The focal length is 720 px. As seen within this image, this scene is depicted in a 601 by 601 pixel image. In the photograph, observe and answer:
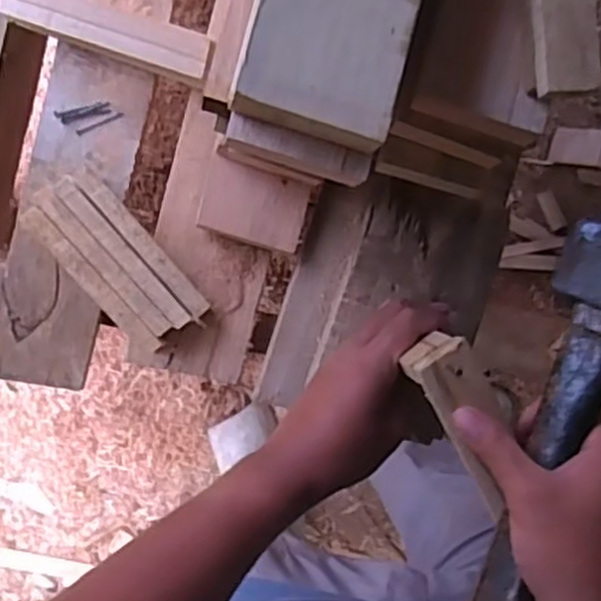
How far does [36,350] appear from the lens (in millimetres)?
584

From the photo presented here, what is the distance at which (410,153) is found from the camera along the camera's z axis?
20.42 inches

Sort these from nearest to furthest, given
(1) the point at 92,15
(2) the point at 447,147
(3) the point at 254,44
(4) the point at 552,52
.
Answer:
(3) the point at 254,44 → (4) the point at 552,52 → (2) the point at 447,147 → (1) the point at 92,15

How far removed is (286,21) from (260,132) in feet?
0.187

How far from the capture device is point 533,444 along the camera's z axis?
1.393 feet

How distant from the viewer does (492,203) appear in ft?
1.922

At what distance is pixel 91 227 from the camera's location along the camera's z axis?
55.3 cm

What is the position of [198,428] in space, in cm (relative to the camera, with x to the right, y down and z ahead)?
(-18.6, 23.8, 133.9)

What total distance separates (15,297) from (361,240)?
0.274m

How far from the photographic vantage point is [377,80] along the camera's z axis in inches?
14.47

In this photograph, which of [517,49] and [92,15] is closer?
[517,49]

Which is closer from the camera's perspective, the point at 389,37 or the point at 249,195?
the point at 389,37

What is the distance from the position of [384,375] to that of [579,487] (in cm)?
14.3

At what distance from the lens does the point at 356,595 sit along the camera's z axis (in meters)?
0.602

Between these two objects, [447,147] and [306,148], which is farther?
[447,147]

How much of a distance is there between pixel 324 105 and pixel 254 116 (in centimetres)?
3.6

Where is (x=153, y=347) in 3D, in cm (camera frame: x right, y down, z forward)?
(-11.1, 3.6, 56.0)

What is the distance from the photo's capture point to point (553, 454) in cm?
41.4

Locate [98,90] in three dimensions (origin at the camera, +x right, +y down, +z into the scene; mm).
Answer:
(-155, -163, 581)

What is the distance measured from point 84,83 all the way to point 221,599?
396mm

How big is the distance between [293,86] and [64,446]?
1.180 meters

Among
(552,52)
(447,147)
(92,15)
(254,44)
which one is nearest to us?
(254,44)

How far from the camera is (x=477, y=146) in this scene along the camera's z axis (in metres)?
0.490
